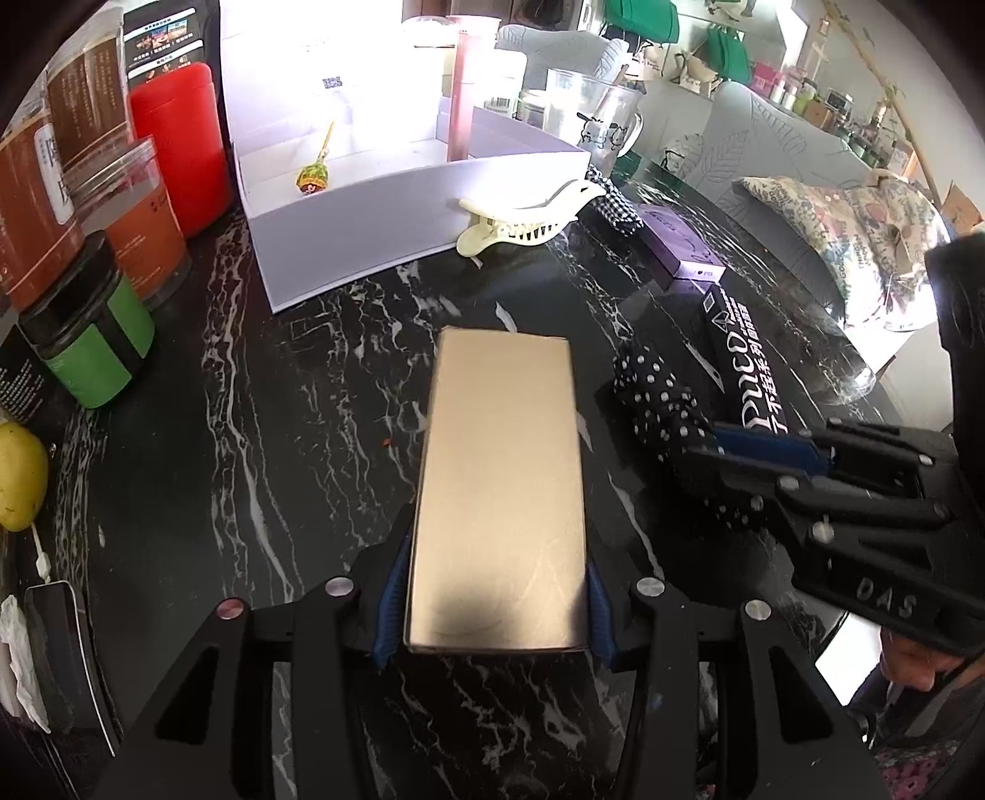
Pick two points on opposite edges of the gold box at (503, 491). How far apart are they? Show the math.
Physical size ≈ 4.3 cm
Opposite edges: (419, 489), (581, 494)
Size in pixels = √((581 − 419)² + (494 − 489)²) = 162 px
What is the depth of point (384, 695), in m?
0.094
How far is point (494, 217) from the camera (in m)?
0.194
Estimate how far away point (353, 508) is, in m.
0.128
